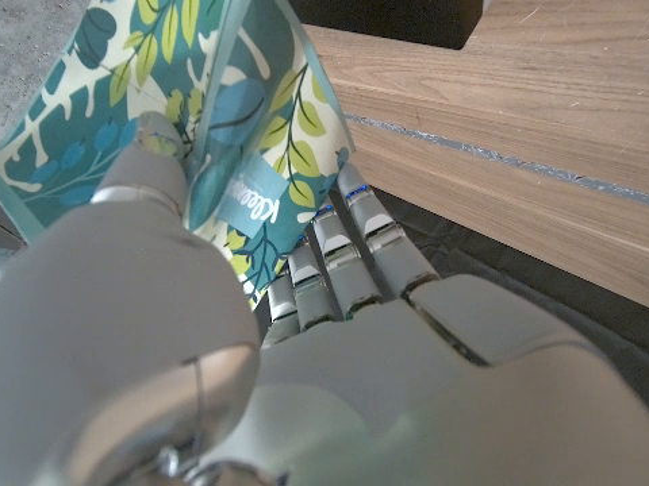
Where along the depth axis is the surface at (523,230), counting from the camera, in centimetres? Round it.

50 centimetres

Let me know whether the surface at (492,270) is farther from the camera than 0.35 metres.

yes

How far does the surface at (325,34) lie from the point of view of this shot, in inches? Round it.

16 inches

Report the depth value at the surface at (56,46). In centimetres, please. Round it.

75 centimetres

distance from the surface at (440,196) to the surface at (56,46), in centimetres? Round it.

99 centimetres

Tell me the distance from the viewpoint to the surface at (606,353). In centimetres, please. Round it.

48 centimetres

